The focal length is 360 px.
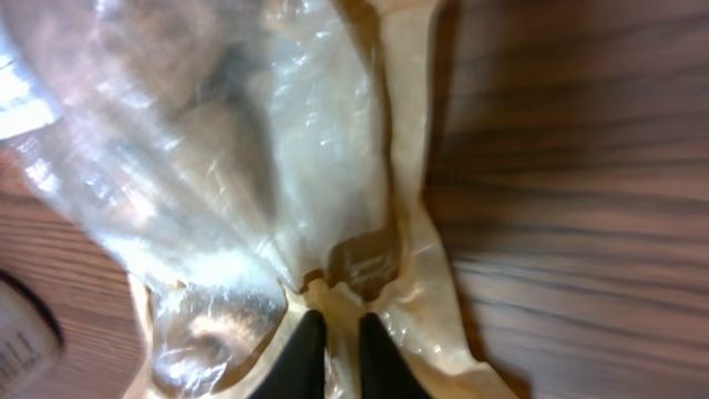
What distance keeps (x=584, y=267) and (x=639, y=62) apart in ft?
0.155

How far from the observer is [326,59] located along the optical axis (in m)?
0.084

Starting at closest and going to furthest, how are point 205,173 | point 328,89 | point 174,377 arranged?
point 328,89 → point 205,173 → point 174,377

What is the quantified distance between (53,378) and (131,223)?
177mm

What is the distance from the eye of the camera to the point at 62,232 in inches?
5.94

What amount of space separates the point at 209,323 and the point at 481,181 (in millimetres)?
108

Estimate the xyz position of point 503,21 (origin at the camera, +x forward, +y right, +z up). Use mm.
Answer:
(72, 31, 35)

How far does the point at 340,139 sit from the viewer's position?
9.1 centimetres

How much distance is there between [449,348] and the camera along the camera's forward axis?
108 mm

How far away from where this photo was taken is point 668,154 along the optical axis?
0.236ft

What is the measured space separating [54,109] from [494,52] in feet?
0.452

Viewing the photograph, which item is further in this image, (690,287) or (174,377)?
(174,377)

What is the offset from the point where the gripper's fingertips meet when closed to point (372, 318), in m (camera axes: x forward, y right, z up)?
(-0.010, 0.005, 0.006)

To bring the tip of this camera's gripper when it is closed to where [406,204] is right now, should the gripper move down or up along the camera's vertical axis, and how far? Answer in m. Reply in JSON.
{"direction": "up", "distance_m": 0.033}

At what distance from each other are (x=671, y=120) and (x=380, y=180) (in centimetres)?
6.1

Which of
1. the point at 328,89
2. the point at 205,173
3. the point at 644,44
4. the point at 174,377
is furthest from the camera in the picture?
the point at 174,377

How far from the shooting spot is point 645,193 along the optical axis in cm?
7.6

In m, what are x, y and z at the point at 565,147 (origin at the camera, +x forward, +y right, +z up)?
(0.078, 0.047, 0.011)

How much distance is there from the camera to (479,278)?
3.85 inches

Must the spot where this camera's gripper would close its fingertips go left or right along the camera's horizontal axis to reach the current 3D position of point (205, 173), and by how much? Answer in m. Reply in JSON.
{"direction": "left", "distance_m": 0.044}

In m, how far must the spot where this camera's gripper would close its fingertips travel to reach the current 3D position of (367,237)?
0.025

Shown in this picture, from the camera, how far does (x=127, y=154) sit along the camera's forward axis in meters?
0.116

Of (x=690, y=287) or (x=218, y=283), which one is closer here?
(x=690, y=287)

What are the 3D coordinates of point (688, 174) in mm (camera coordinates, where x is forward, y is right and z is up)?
(73, 69, 5)

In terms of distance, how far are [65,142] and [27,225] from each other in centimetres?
6.3

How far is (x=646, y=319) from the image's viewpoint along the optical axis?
0.088 metres

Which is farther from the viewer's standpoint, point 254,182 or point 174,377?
point 174,377
